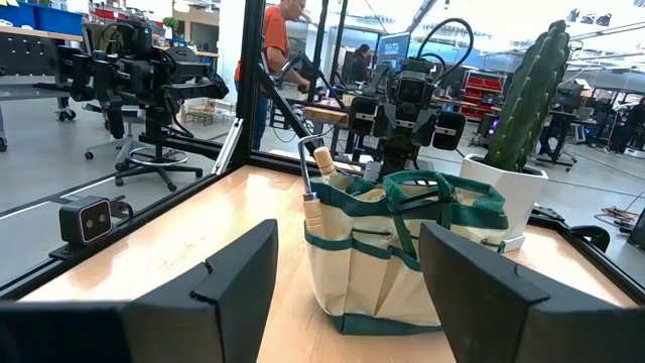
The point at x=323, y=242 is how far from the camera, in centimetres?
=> Approx. 30.1 centimetres
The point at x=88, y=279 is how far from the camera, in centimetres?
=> Approx. 34.7 centimetres
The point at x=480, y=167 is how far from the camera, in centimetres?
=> Approx. 54.0 centimetres
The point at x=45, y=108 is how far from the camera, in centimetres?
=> Approx. 432.5 centimetres
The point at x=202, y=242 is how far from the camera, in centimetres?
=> Approx. 44.6 centimetres
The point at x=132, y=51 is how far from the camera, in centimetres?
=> Approx. 73.4 centimetres
